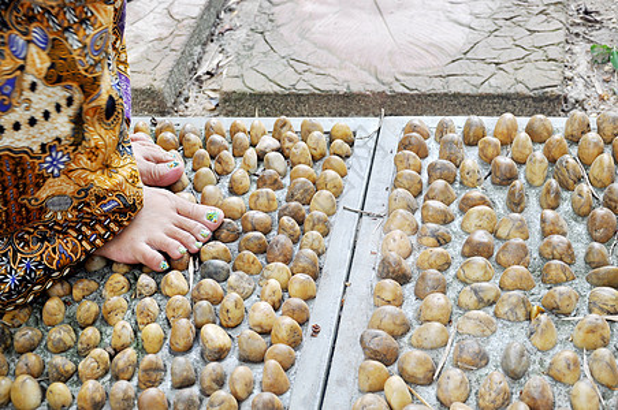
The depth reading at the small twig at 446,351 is 42.7 in.
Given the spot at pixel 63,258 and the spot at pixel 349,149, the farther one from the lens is the spot at pixel 349,149.
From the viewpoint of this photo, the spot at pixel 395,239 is 46.9 in away.
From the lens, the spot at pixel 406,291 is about 45.7 in away.
